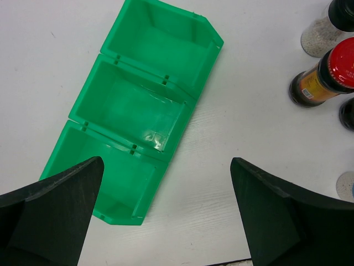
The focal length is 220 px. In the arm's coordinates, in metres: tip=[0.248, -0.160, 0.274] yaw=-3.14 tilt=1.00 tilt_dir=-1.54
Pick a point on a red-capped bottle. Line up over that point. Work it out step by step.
Red-capped bottle: pixel (326, 77)
Where the gripper would land: (179, 161)
Offset right in the image ≈ 0.200 m
Offset up in the image ≈ 0.111 m
Image right, in the arm's axes = (cos(yaw), sin(yaw)) = (cos(-3.14), sin(-3.14)) = (-1.000, -0.002)
Image up, in the arm's axes = (-sin(yaw), cos(yaw)) = (0.002, -1.000)
Move = offset right × image right + offset up × image up = 0.200 × (-1.000, -0.002) + 0.111 × (0.002, -1.000) = (-0.200, -0.111) m
Target = tip + move = (0.248, -0.160) + (-0.200, -0.111) = (0.048, -0.271) m
Distance to move = √((-0.200)² + (-0.111)²) = 0.229 m
Already lined up (within 0.02 m)? 0.229 ≥ 0.02, so no
